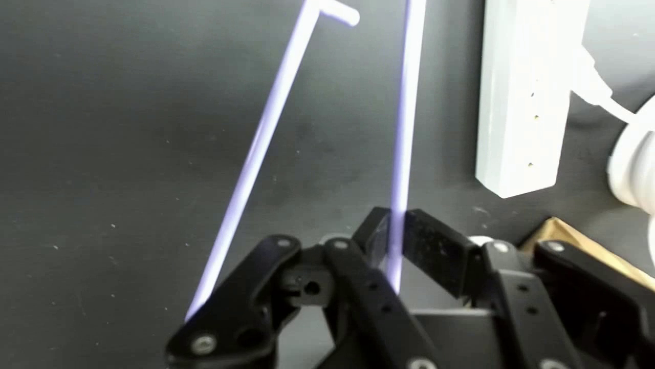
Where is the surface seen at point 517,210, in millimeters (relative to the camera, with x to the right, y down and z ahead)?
(187, 24, 374)

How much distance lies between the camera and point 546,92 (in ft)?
0.927

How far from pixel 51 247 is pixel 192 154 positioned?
0.435ft

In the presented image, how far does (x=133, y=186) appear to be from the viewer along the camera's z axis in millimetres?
279

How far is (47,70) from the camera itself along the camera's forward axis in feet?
0.765

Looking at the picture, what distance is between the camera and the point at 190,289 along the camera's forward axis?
13.17 inches

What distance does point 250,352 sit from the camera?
8.4 centimetres

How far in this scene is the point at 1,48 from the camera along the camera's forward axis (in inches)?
8.79

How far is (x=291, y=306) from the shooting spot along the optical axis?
9.8cm

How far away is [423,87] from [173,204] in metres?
0.215

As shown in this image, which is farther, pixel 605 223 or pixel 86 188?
pixel 605 223

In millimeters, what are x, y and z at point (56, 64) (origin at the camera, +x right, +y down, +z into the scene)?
(-169, -76, 233)

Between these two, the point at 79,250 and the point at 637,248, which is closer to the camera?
the point at 79,250

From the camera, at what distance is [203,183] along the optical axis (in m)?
0.290

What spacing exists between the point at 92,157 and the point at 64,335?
0.581 ft

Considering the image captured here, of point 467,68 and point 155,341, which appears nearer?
point 467,68

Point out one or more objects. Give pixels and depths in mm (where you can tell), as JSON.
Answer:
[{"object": "thin triangular purple plastic hanger", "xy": [406, 128]}, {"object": "flat black bench", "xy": [103, 180], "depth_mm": 272}]
